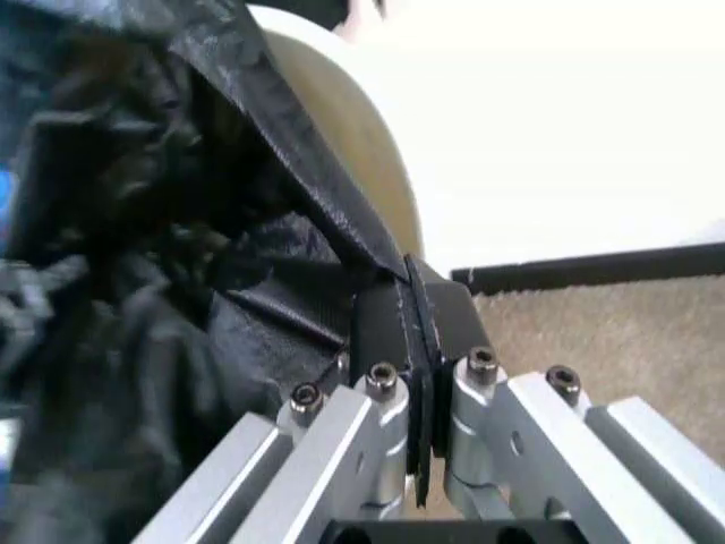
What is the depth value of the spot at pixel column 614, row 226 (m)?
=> 0.514 metres.
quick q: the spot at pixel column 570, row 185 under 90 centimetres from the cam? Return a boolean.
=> True
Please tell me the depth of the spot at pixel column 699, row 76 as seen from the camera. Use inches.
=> 14.7 inches.
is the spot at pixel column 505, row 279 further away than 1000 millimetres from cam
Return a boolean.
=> False
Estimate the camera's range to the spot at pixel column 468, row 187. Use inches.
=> 19.4 inches.
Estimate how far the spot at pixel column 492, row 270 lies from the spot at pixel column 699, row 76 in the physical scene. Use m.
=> 0.296 metres.
